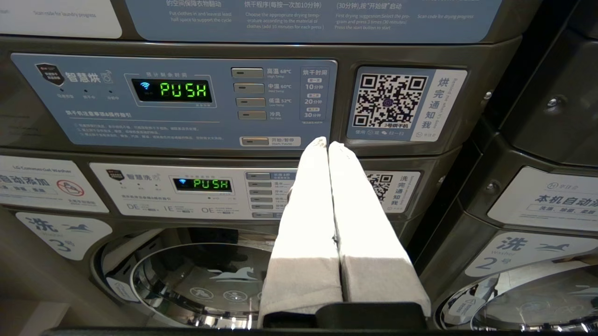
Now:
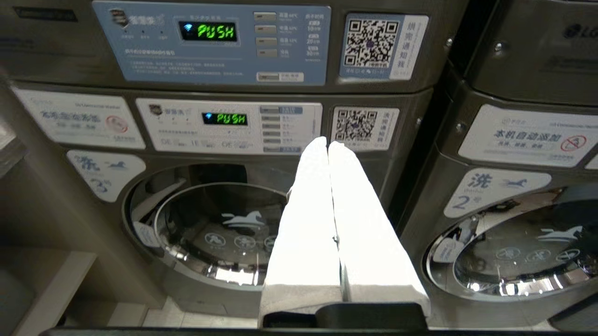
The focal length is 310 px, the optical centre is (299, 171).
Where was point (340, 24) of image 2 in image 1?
[348, 80]
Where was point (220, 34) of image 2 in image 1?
[190, 93]
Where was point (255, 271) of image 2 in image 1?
[248, 318]
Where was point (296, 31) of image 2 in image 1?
[291, 89]
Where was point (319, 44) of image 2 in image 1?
[321, 104]
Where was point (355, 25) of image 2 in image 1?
[369, 81]
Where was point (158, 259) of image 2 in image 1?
[137, 310]
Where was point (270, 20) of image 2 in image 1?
[255, 77]
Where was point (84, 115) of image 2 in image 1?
[27, 178]
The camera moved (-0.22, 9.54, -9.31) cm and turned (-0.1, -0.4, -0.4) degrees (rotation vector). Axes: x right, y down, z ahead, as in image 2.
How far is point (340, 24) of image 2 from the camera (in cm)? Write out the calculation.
Match in image 1: (348, 80)
Lens distortion: small
Corrected for the turn = (348, 80) rotated by (0.1, 0.4, 0.4) degrees = (351, 80)
Shift in y = 80 − 24 = 56 px
Pixels from centre = 80 − 171 = -91 px
Depth = (focal length × move down − pixels from centre × move ahead) ÷ shift = (310 × 9.54 − (-91) × (-9.31)) ÷ 56 = (2957.4 − 847.21) ÷ 56 = 2110.19 ÷ 56 = 37.7 cm
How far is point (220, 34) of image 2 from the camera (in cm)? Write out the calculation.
Match in image 1: (190, 93)
Lens distortion: small
Corrected for the turn = (190, 93) rotated by (0.1, 0.4, 0.4) degrees = (193, 92)
Shift in y = 92 − 34 = 58 px
Pixels from centre = 92 − 171 = -79 px
Depth = (focal length × move down − pixels from centre × move ahead) ÷ shift = (310 × 9.54 − (-79) × (-9.31)) ÷ 58 = (2957.4 − 735.49) ÷ 58 = 2221.91 ÷ 58 = 38.3 cm
